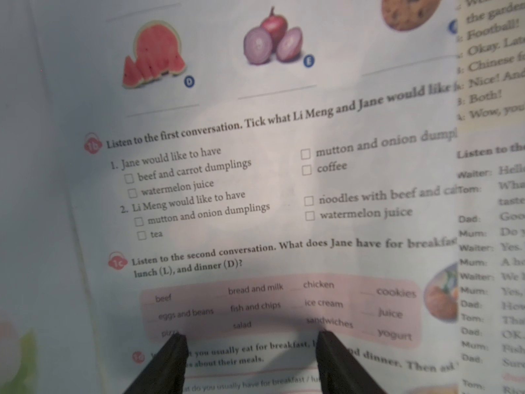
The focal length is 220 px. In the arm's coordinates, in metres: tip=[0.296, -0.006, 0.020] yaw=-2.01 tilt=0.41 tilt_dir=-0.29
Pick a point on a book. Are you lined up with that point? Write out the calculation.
Book: pixel (314, 160)
Where the gripper would land: (254, 321)
Error right in the picture ≈ 0.025 m
Error up in the picture ≈ 0.068 m
Picture right, in the arm's axes = (cos(yaw), sin(yaw)) = (cos(-2.01), sin(-2.01)) = (-0.425, -0.905)
Picture up, in the arm's axes = (-sin(yaw), cos(yaw)) = (0.905, -0.425)
Move = error right * picture right + error up * picture up = 0.025 * (-0.425, -0.905) + 0.068 * (0.905, -0.425) = (0.051, -0.052) m
New position = tip + move = (0.296, -0.006) + (0.051, -0.052) = (0.347, -0.058) m
Length of the move = sqrt(0.051^2 + (-0.052)^2) = 0.073 m
Lined up (within 0.02 m)? 0.073 >= 0.02, so no
